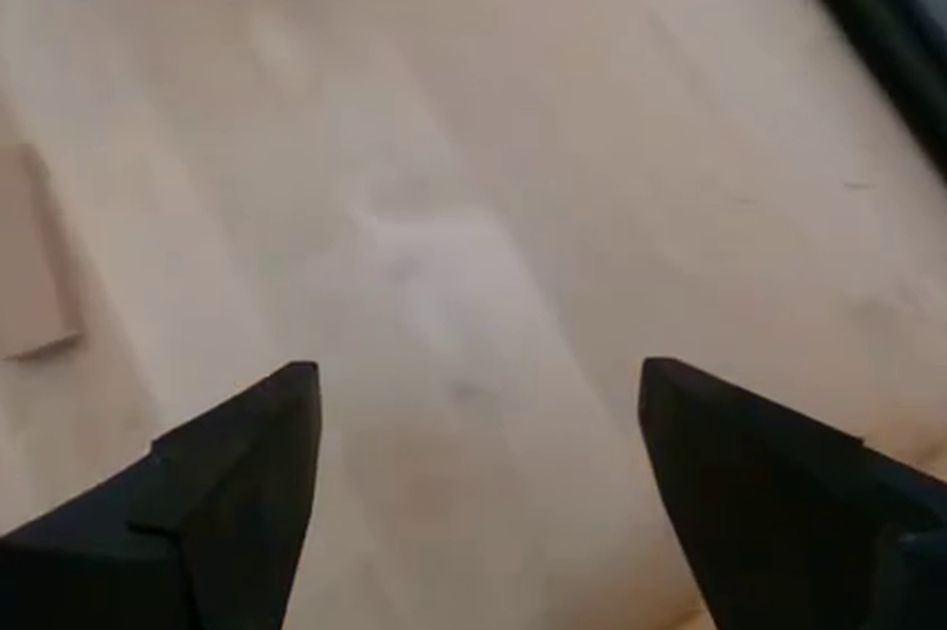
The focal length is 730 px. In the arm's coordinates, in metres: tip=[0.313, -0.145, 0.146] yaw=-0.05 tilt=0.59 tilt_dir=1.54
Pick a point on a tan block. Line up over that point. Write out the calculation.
Tan block: at (16, 249)
Where the gripper would land: (453, 415)
Error right in the image ≈ -0.159 m
Error up in the image ≈ 0.057 m
Image right, in the arm's axes = (cos(yaw), sin(yaw)) = (cos(-0.05), sin(-0.05)) = (0.999, -0.050)
Image up, in the arm's axes = (-sin(yaw), cos(yaw)) = (0.050, 0.999)
Move = error right * image right + error up * image up = -0.159 * (0.999, -0.050) + 0.057 * (0.050, 0.999) = (-0.156, 0.065) m
Target = tip + move = (0.313, -0.145) + (-0.156, 0.065) = (0.157, -0.080) m
Distance to move = sqrt((-0.156)^2 + 0.065^2) = 0.169 m
Lined up before the move (within 0.02 m)? 0.169 >= 0.02, so no
